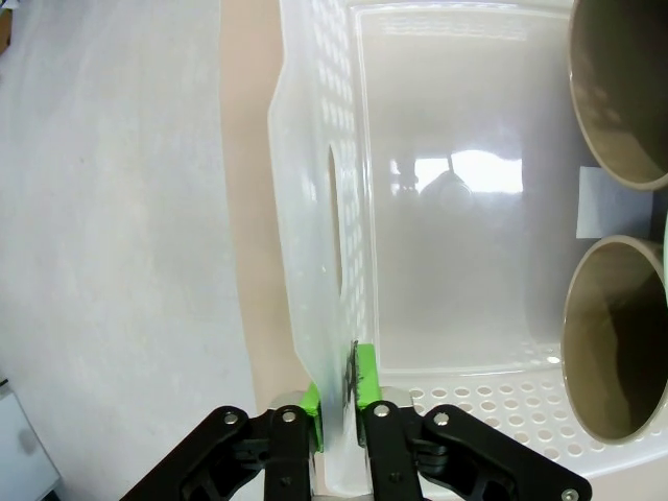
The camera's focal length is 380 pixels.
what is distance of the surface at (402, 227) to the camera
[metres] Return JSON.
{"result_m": 0.198}
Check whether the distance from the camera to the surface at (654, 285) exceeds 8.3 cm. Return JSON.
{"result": true}
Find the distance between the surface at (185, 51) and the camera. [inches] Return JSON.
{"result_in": 39.7}
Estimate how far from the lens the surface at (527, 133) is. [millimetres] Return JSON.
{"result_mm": 175}
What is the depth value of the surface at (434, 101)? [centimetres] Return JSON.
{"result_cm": 18.1}
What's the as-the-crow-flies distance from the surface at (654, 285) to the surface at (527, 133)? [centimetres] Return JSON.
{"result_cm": 11.2}
